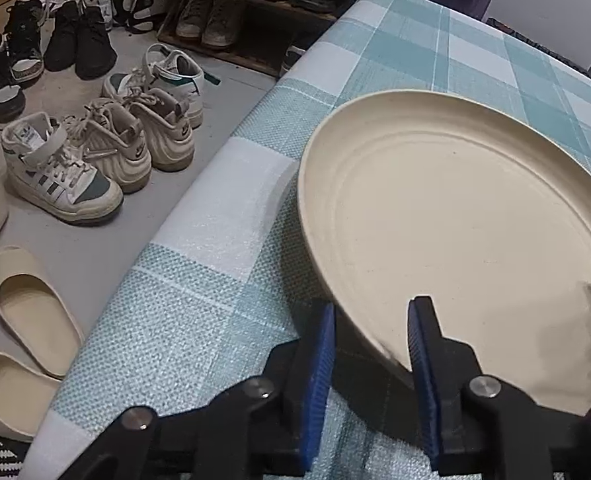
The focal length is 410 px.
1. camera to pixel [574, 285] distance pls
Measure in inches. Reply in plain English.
The range from the camera to pixel [574, 285] is 6.8 in.
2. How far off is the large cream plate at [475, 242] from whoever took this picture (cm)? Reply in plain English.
The large cream plate at [475, 242] lies at roughly 18.0 cm from the camera.
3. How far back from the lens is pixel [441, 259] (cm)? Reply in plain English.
The camera is separated from pixel [441, 259] by 17.0 cm.
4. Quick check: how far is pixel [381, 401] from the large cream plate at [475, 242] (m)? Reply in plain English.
The real-world distance between pixel [381, 401] and the large cream plate at [475, 242] is approximately 0.093 m.
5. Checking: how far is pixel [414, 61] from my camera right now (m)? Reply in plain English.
From where the picture was taken, pixel [414, 61] is about 0.308 m away.
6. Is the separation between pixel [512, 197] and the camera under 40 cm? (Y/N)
Y.
